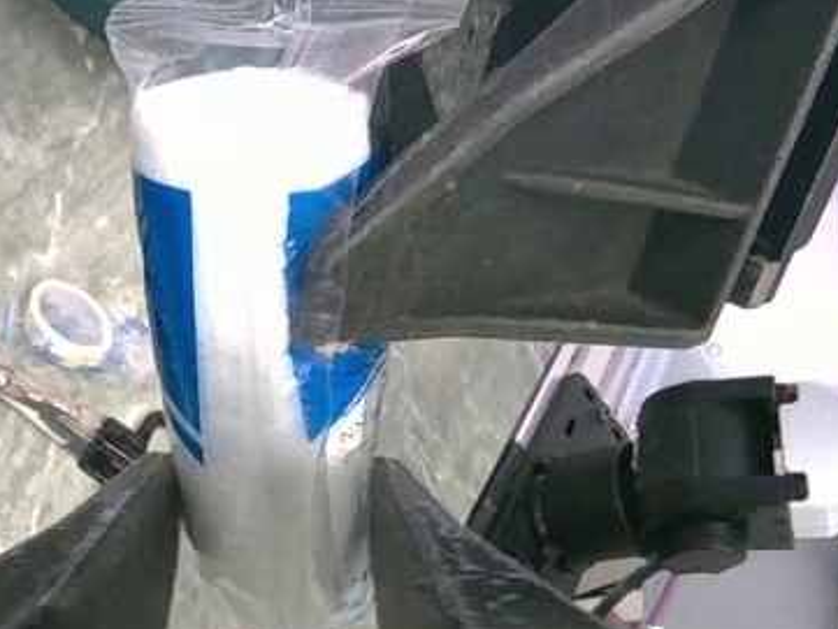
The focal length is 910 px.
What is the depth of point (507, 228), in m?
0.13
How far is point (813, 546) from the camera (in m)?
0.75
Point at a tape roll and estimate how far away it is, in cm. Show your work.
Pixel: (70, 328)
Edges: (33, 288), (104, 359)
Size in the image = sqrt((104 - 33)^2 + (359 - 288)^2) = 100 px
Real size: about 4.0 cm
Depth = focal length * real size / size in the image = 910 * 4.0 / 100 = 36.4 cm
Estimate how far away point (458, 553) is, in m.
0.10
